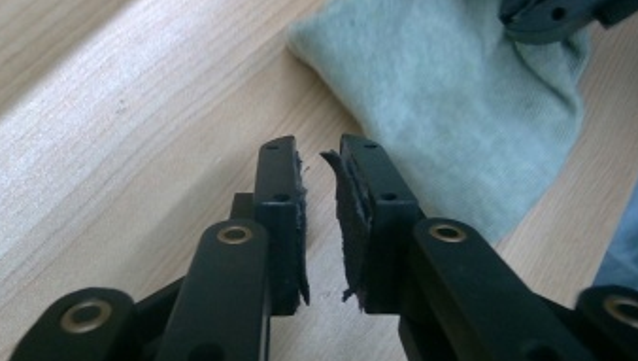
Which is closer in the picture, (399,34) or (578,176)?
(399,34)

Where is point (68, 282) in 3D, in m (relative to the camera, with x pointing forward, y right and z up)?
(0.101, -0.065, -0.026)

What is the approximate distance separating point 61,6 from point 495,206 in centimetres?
13.5

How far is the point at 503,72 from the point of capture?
4.35 inches

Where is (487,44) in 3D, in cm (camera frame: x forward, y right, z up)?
(11.0, 4.4, 3.6)

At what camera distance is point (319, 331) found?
11.7 cm

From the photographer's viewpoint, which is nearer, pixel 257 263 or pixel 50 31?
pixel 257 263

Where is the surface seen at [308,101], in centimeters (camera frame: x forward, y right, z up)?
(13.1, -0.4, 2.5)

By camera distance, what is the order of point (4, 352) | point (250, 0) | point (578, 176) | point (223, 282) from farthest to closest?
point (578, 176) > point (250, 0) > point (4, 352) > point (223, 282)

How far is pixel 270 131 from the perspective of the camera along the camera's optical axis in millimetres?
126

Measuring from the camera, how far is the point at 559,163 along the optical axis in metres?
0.109

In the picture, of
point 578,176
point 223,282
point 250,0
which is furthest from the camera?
point 578,176

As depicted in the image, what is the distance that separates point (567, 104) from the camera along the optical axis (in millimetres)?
111

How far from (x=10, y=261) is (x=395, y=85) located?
0.356 ft

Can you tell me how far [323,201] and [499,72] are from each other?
0.194 feet

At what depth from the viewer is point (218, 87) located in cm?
12.4

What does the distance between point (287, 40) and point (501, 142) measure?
0.070 metres

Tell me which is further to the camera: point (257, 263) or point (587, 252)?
point (587, 252)

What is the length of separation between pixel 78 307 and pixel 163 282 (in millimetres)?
50

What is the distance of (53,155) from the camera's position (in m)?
0.106

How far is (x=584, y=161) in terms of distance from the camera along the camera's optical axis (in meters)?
0.158

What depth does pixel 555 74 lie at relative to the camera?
109 millimetres

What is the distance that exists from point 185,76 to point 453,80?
0.252 ft
